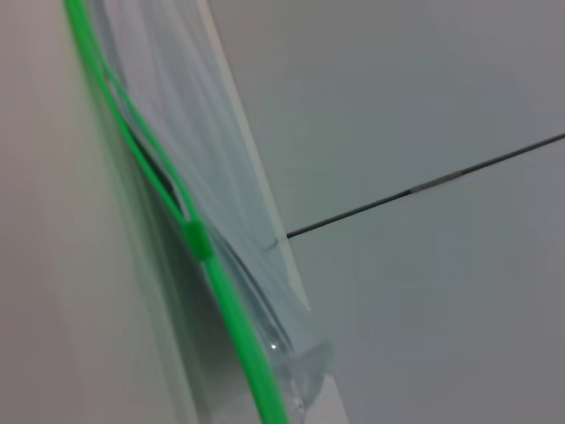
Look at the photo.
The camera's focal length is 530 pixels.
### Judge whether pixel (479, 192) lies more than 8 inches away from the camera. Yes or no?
yes

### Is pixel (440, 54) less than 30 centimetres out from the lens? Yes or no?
no

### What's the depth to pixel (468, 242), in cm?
I'd say 42.4 centimetres.

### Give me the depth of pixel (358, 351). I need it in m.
About 0.420 metres.

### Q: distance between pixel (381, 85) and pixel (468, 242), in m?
Best guess: 0.148 metres.

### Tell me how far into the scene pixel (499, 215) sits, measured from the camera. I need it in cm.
About 42.5 centimetres from the camera.

